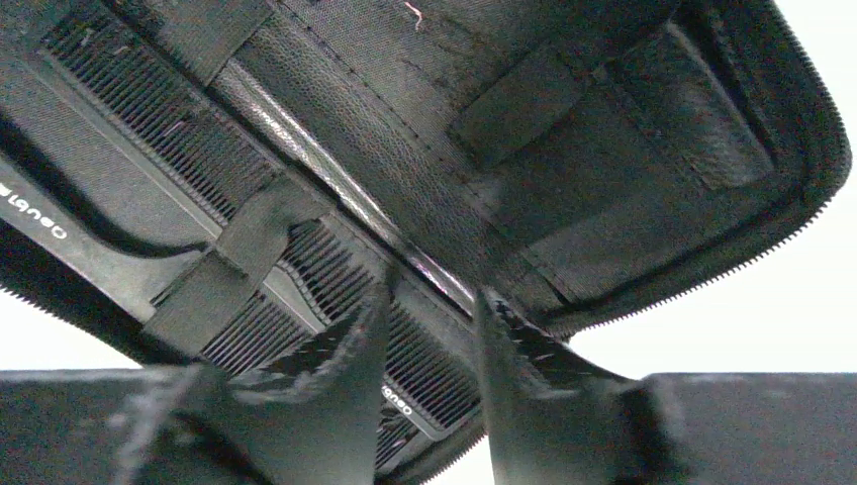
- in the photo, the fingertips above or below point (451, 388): Above
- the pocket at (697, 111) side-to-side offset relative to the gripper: 72 millimetres right
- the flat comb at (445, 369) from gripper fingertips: 32 millimetres
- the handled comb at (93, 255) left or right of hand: Left
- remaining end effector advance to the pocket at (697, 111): 20 millimetres
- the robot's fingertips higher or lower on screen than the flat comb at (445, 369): Higher
